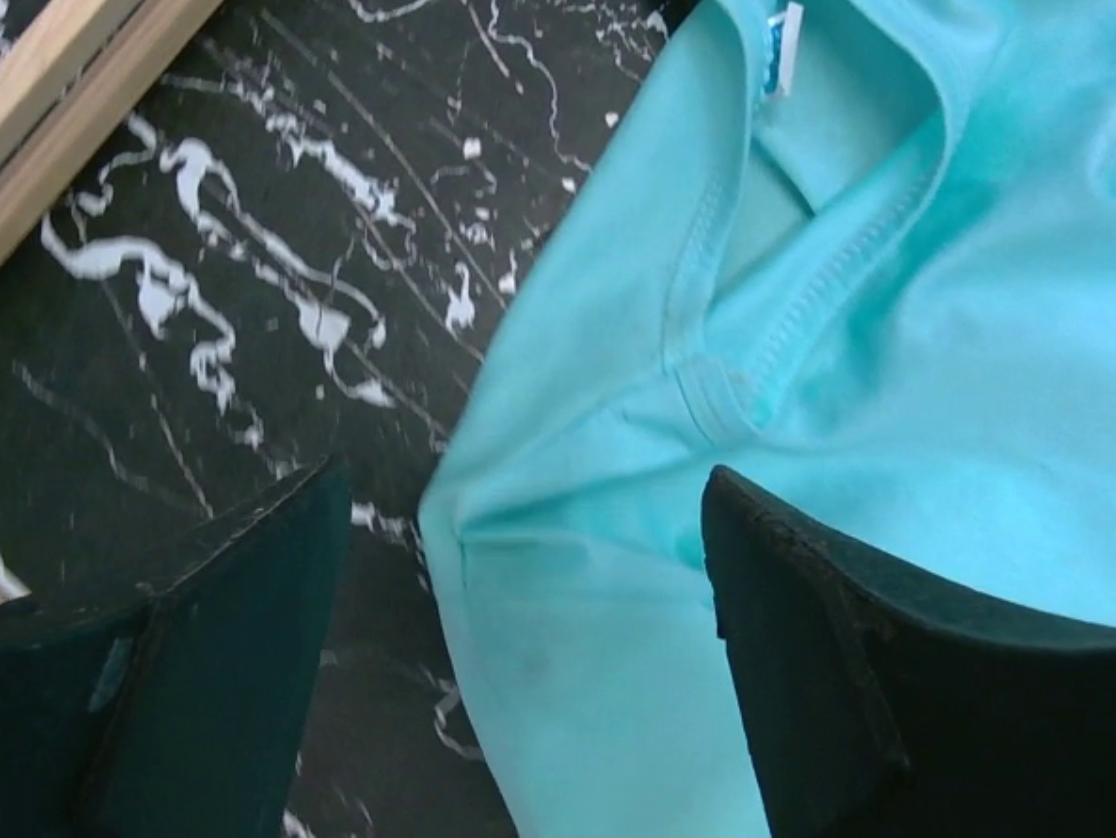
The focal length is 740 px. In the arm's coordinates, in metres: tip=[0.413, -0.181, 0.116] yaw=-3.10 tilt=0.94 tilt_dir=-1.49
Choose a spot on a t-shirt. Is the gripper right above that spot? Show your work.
T-shirt: at (859, 290)
Where the gripper would land: (538, 471)
Gap right in the picture ≈ 0.098 m
Gap up in the picture ≈ 0.055 m
Picture right, in the arm's axes = (cos(yaw), sin(yaw)) = (cos(-3.10), sin(-3.10)) = (-0.999, -0.042)
Picture up, in the arm's axes = (-sin(yaw), cos(yaw)) = (0.042, -0.999)
Move = gap right × picture right + gap up × picture up = 0.098 × (-0.999, -0.042) + 0.055 × (0.042, -0.999) = (-0.096, -0.059) m
Target = tip + move = (0.413, -0.181) + (-0.096, -0.059) = (0.317, -0.240) m
Distance to move = √((-0.096)² + (-0.059)²) = 0.113 m
Lined up (within 0.02 m)? 0.113 ≥ 0.02, so no
